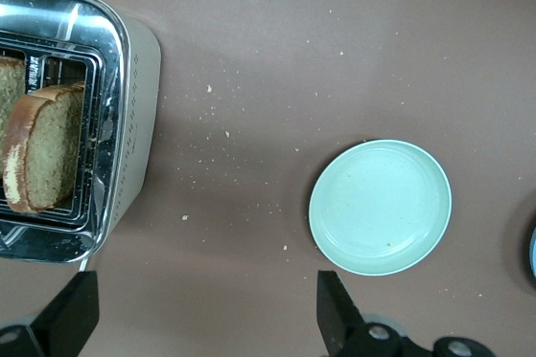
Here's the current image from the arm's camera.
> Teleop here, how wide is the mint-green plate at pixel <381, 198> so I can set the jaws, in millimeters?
198
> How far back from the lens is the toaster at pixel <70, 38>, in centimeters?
30.6
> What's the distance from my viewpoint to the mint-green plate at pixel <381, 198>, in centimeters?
52.5
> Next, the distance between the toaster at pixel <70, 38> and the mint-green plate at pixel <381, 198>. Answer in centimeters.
44.2
